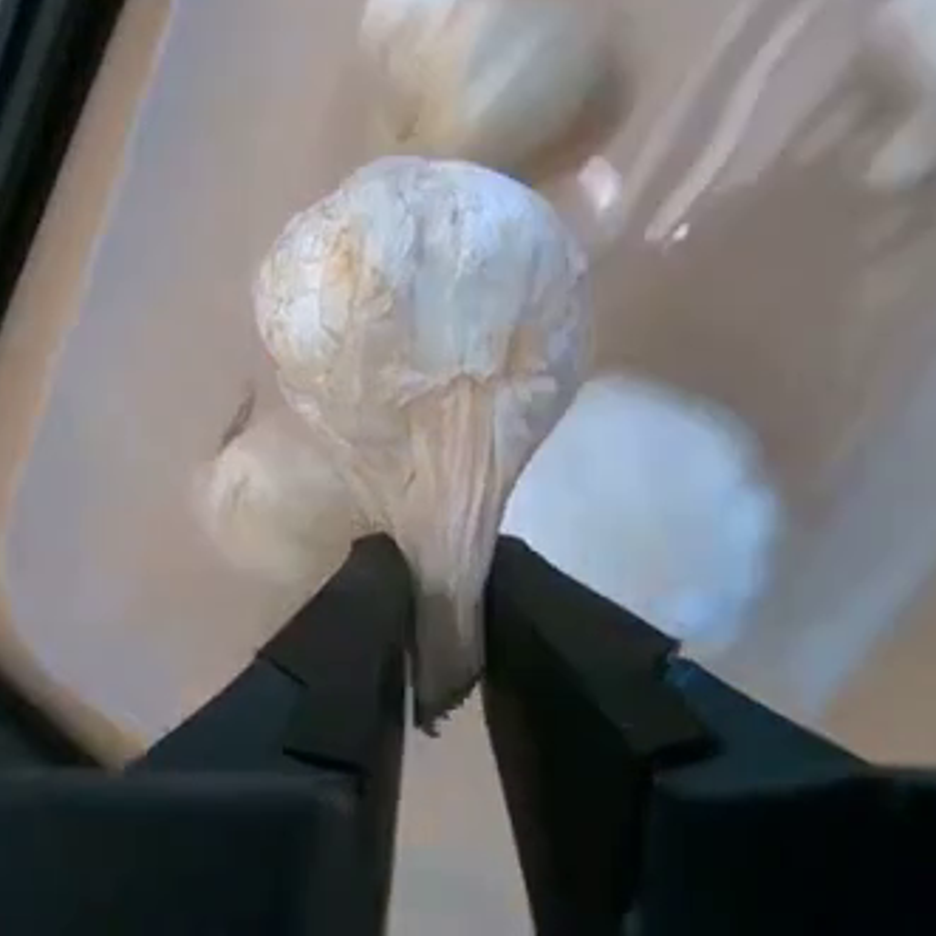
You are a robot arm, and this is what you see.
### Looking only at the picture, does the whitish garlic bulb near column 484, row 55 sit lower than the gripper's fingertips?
no

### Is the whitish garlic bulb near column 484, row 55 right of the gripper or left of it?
right

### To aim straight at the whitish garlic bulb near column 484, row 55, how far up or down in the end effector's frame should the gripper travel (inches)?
up by 2.6

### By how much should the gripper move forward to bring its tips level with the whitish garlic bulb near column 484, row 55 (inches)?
4.6

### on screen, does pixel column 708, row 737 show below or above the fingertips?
below

